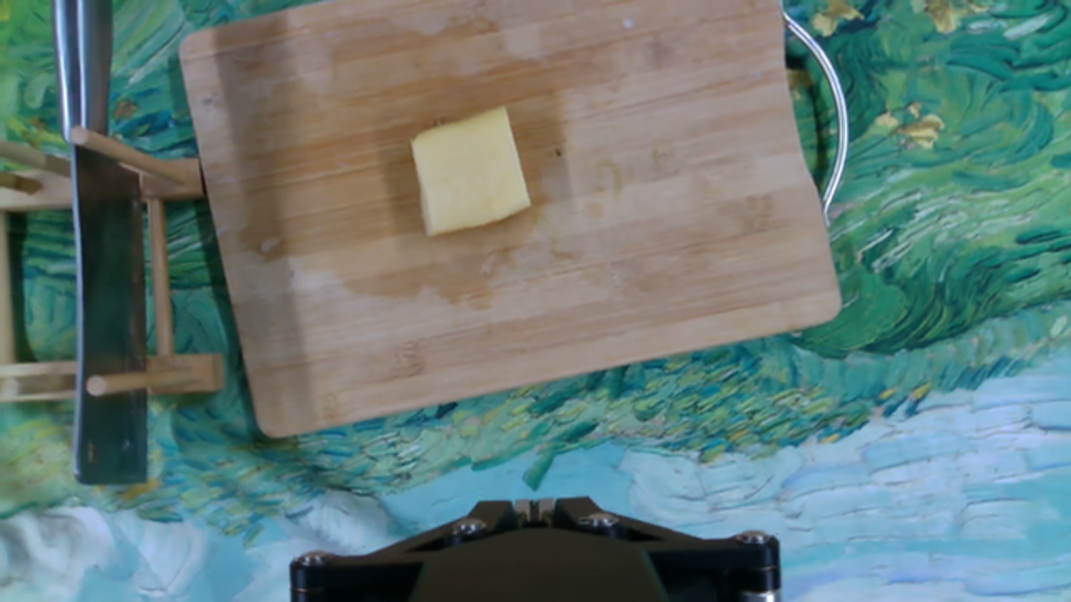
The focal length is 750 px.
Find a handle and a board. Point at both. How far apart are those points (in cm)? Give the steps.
Handle: pixel (797, 30), depth ~ 43.4 cm
Board: pixel (660, 260), depth ~ 42.8 cm
Offset across the image ~ 15.3 cm
Depth offset = 43.4 - 42.8 = 0.6 cm
Total distance = sqrt(offset across the image**2 + depth offset**2) = sqrt(15.3**2 + 0.6**2) = 15.3 cm
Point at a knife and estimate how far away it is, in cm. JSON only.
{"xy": [109, 234], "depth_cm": 39.5}
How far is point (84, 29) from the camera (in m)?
0.36
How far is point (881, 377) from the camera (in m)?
0.44
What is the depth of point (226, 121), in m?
0.43
